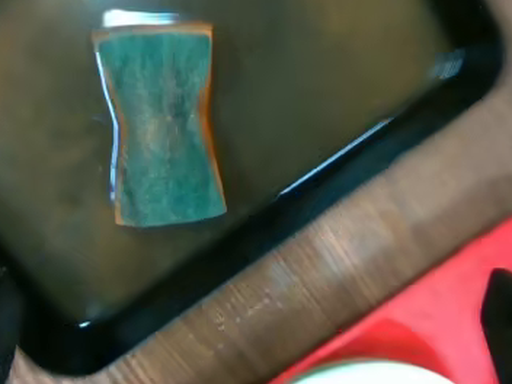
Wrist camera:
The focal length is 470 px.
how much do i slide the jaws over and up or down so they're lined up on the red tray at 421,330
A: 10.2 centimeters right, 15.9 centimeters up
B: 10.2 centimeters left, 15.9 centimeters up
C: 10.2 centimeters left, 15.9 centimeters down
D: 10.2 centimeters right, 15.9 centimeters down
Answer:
D
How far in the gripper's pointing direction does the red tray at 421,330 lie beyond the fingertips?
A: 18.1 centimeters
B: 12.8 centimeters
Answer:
B
